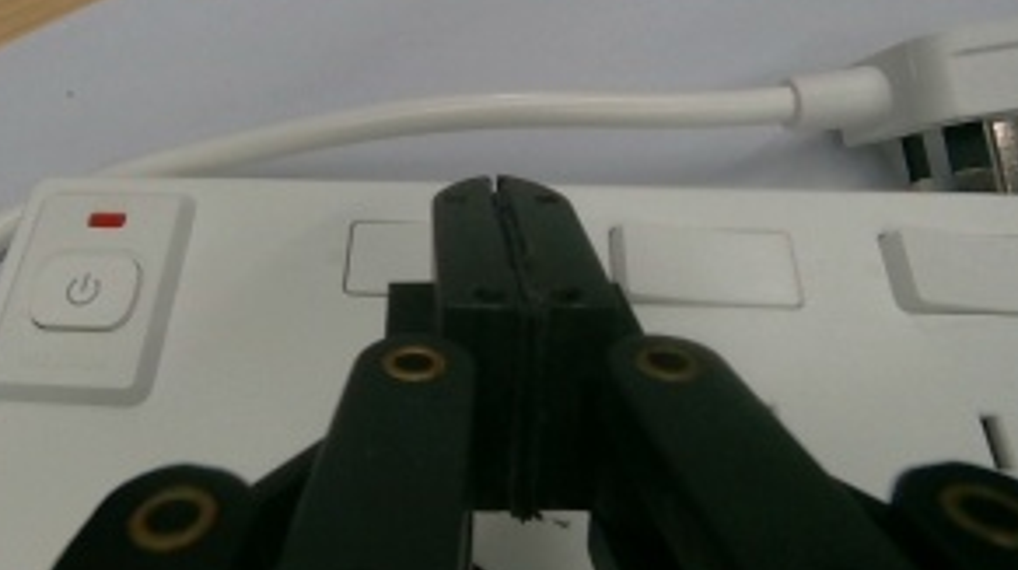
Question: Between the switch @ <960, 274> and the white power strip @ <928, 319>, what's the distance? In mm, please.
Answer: I'd say 9 mm.

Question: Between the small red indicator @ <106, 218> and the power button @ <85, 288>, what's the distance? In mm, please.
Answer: I'd say 14 mm.

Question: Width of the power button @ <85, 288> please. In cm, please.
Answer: Maybe 2 cm.

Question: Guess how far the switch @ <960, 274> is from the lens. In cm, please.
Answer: The camera is 12 cm from the switch @ <960, 274>.

